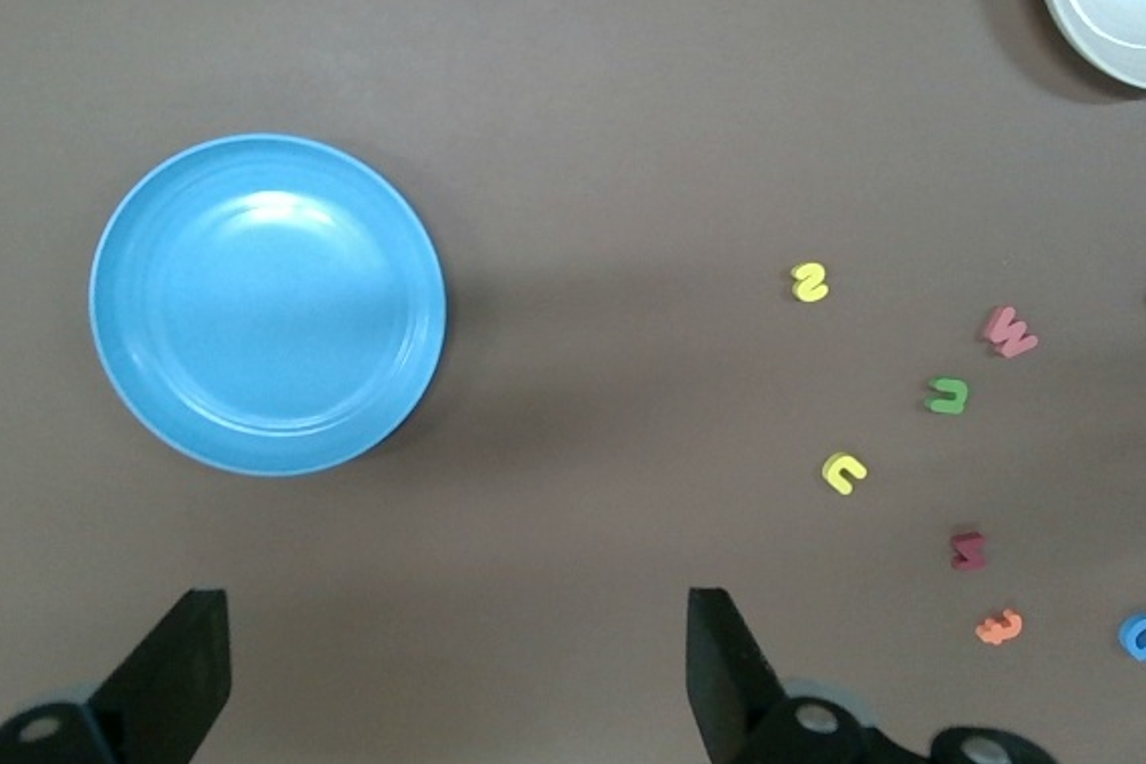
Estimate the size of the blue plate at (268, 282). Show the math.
Real span: about 19.6 cm
Edges: (91, 304), (445, 304)
Span in the image = 445 - 91 = 354 px
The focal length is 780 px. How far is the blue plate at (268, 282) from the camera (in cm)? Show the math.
Depth = focal length * real span / span in the image = 780 * 19.6 / 354 = 43.2 cm
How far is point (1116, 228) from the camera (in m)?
0.52
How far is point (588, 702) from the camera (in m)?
0.53
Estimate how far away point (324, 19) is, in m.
0.44
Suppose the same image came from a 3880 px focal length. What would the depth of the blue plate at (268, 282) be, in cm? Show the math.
Depth = focal length * real span / span in the image = 3880 * 19.6 / 354 = 214.8 cm
